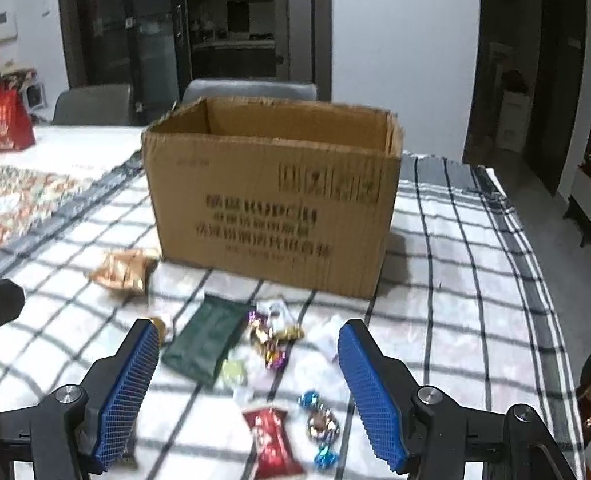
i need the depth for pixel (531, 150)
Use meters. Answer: 2.725 m
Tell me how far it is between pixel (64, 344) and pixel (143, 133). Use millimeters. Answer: 217 mm
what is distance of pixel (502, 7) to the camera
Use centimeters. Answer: 253.4 cm
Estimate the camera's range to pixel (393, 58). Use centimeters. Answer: 123.9 cm
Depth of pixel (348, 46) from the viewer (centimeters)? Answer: 126.1 cm
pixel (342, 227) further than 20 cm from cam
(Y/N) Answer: Y
